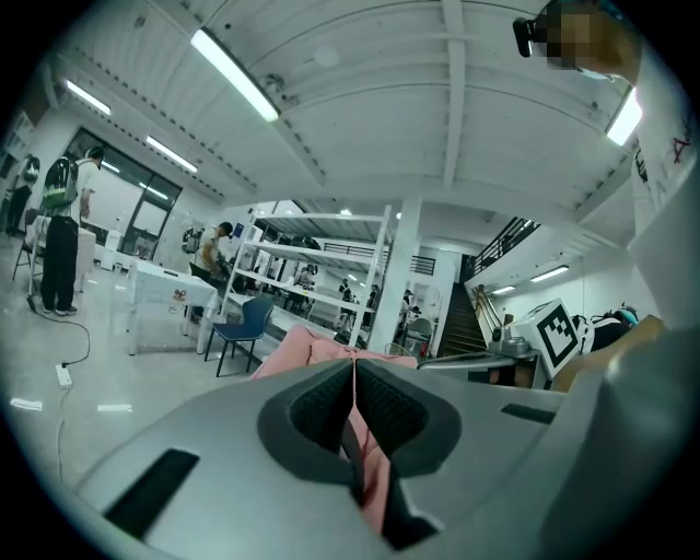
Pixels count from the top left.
depth check: pixel x=235, y=351 vs pixel x=380, y=170, which is farther
Probably pixel x=380, y=170.
depth check: pixel x=212, y=377 vs pixel x=278, y=336, which is farther
Probably pixel x=278, y=336.
depth check: pixel x=317, y=193 vs pixel x=477, y=237, which is farther
Probably pixel x=477, y=237.
Depth reading at pixel x=225, y=170? Round it.
2.5 m.
